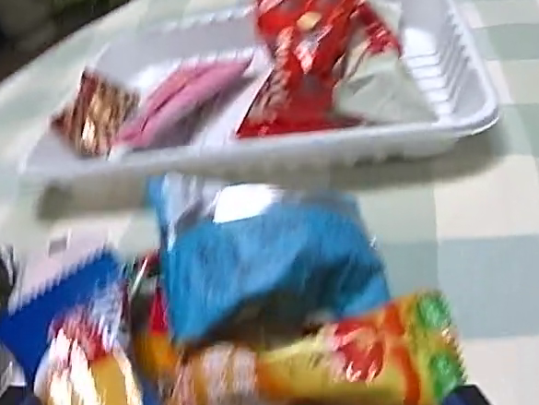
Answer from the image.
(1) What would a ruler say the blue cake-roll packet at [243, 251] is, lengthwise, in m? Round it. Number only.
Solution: 0.08
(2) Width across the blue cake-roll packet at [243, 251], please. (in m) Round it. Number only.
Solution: 0.06
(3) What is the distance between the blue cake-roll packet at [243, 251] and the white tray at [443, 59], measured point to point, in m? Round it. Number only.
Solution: 0.22
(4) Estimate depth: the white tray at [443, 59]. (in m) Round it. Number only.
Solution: 0.33
